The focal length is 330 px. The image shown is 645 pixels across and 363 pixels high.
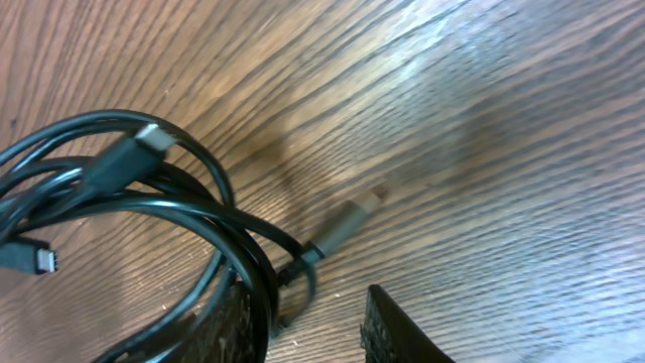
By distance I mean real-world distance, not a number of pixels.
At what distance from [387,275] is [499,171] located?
2.37 inches

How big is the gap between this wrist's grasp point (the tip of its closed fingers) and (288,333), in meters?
0.086

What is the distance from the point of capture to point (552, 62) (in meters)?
0.099

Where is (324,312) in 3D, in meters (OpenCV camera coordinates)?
(0.002, 0.063, 0.155)

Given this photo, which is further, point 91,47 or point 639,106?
point 91,47

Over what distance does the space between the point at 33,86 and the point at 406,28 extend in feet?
0.732

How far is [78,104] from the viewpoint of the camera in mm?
187

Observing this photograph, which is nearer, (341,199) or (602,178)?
(602,178)

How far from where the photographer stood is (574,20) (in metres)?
0.095

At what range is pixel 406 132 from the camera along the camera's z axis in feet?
0.396

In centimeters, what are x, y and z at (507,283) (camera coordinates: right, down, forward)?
(6.9, 3.8, 12.0)

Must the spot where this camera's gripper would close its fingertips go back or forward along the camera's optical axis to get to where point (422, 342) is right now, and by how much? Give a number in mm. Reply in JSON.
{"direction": "back", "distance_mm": 33}

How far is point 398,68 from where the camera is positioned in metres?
0.116

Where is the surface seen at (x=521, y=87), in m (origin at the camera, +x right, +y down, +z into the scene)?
(0.064, -0.030, 0.104)

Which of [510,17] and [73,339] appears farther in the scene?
[73,339]

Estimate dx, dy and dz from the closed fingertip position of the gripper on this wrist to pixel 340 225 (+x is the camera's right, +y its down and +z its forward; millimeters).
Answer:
(9, -16, 43)

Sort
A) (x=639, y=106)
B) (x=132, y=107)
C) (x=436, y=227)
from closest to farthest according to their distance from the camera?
(x=639, y=106)
(x=436, y=227)
(x=132, y=107)

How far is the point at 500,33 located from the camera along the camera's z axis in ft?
0.336

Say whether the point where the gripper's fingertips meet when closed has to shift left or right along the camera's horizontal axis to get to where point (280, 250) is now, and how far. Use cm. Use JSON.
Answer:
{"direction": "left", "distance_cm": 1.9}

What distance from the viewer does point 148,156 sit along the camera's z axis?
9.1 centimetres

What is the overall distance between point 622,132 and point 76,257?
30.0 centimetres

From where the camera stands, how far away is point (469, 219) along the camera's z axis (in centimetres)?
11.9

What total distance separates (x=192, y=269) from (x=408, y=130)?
0.458 feet

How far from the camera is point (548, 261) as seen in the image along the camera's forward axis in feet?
0.370

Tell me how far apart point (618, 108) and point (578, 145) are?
0.014 m

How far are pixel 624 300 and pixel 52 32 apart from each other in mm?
287

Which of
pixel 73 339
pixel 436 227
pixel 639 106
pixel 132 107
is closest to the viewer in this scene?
pixel 639 106
